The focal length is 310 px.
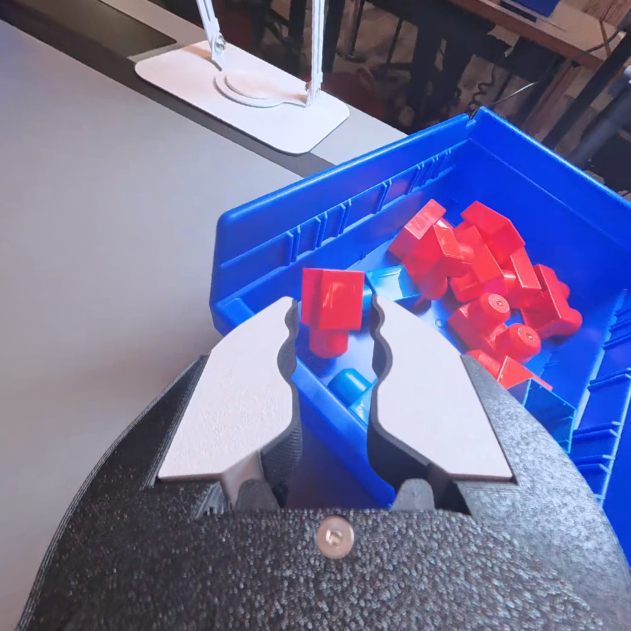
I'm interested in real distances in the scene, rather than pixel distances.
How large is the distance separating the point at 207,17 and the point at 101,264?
0.347m

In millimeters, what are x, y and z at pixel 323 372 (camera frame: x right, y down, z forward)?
(7, 40, 216)

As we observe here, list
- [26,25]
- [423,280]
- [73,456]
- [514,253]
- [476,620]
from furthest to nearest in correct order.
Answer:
1. [26,25]
2. [514,253]
3. [423,280]
4. [73,456]
5. [476,620]

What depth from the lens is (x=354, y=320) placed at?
0.137 m

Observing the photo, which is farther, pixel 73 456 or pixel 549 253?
pixel 549 253

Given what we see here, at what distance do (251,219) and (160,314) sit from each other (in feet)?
0.378

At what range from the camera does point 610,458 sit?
5.47 inches

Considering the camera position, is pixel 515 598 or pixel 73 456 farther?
pixel 73 456

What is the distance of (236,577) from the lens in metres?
0.046

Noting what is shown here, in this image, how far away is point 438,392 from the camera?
0.079 metres

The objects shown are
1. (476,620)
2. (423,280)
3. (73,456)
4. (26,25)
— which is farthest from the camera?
(26,25)

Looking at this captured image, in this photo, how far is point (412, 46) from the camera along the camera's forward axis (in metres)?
2.401

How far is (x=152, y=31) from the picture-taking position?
1.433ft

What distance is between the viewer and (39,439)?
0.174 metres

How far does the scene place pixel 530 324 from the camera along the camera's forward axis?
10.76 inches

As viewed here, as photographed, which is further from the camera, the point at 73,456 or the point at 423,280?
the point at 423,280

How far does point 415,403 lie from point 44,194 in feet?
1.055

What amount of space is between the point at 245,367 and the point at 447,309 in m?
0.231

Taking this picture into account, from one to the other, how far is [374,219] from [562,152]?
6.378ft

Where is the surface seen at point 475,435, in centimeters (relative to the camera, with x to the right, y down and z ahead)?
(3.6, 2.7, 6.7)

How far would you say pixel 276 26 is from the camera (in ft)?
6.881

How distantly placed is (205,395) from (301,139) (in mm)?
364

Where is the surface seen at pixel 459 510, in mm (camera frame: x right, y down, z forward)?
(28, 37, 57)
